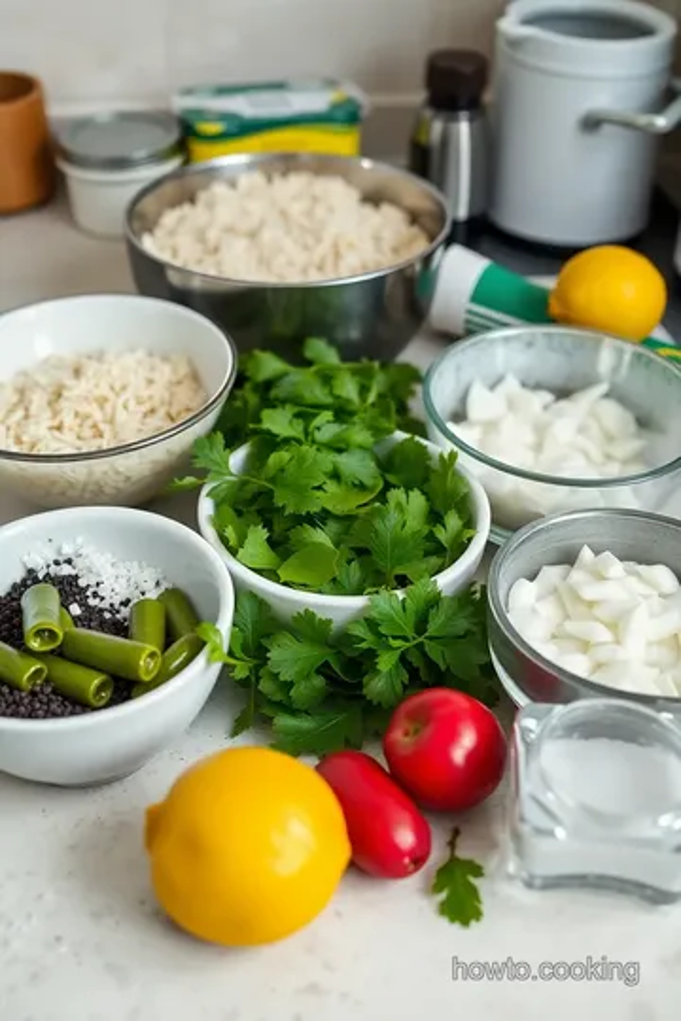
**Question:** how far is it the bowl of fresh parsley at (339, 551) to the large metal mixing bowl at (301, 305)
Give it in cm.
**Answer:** 19.1 cm.

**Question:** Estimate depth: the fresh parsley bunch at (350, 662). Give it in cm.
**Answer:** 83.7 cm.

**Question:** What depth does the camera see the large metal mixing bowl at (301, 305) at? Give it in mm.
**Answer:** 992 mm.

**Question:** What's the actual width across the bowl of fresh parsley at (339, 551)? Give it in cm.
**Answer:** 12.2 cm.

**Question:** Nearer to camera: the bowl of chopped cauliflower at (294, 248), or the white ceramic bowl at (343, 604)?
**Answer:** The white ceramic bowl.

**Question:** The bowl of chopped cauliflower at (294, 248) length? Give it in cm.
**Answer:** 18.0 cm.

